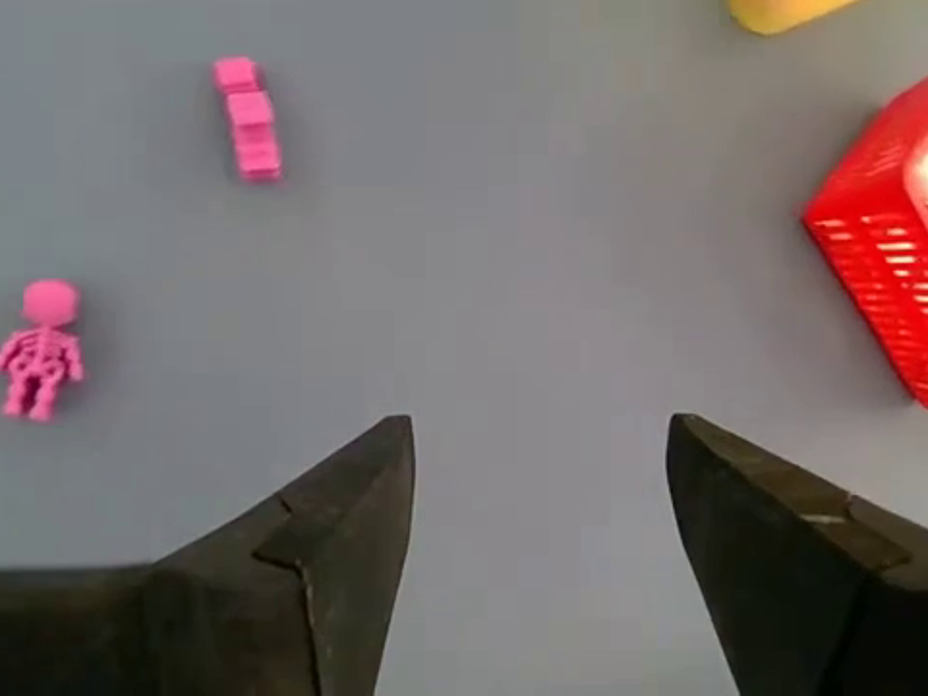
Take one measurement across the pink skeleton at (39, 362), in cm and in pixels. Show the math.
Actual size: about 3.5 cm
Edge pixels: (15, 416), (74, 288)
Size in pixels = sqrt((74 - 15)^2 + (416 - 288)^2) = 141 px
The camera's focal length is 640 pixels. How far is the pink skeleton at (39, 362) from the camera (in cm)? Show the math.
Depth = focal length * actual size / size in pixels = 640 * 3.5 / 141 = 15.9 cm
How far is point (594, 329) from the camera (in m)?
0.232
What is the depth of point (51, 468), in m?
0.163
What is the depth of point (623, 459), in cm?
23.6
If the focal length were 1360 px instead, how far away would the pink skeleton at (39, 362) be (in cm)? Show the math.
Depth = focal length * actual size / size in pixels = 1360 * 3.5 / 141 = 33.8 cm
